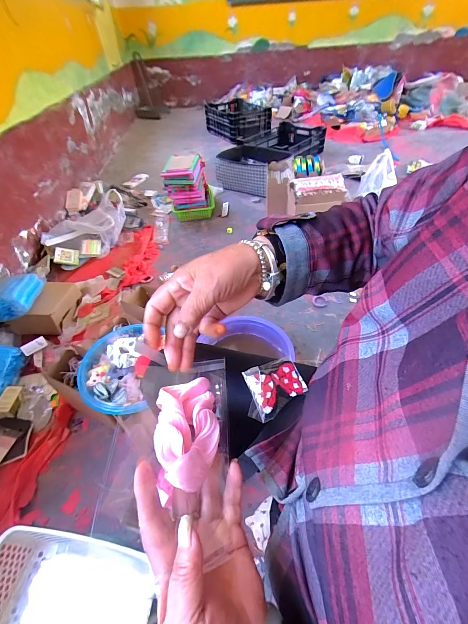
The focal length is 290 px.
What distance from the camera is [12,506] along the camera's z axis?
64.6 centimetres

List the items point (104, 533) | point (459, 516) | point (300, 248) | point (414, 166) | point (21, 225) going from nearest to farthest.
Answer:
point (459, 516)
point (300, 248)
point (104, 533)
point (21, 225)
point (414, 166)

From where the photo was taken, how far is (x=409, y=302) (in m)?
0.220

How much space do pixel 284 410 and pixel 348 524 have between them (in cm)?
17.6

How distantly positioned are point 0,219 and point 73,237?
29.5 centimetres

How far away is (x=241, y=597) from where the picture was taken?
0.214 meters

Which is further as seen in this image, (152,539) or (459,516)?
(152,539)

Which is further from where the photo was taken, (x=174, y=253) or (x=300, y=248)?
(x=174, y=253)

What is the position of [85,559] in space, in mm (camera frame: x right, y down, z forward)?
(-283, 471, 545)

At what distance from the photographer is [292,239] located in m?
0.292

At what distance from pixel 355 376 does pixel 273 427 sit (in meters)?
0.163

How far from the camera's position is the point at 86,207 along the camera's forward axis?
1856mm

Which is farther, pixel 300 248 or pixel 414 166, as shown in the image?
pixel 414 166

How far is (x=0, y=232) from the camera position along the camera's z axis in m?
1.212

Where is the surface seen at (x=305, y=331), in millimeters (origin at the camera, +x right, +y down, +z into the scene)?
(257, 69, 1023)

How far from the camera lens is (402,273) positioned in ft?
0.747

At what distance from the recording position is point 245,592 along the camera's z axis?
0.712ft

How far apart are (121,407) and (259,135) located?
2.596 meters

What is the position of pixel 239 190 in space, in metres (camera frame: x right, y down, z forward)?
(0.034, -0.794, 1.875)

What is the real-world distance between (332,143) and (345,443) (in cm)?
280.3

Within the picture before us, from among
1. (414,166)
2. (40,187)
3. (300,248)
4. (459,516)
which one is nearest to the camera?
(459,516)

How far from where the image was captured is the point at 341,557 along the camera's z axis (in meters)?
0.172

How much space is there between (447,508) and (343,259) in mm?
247
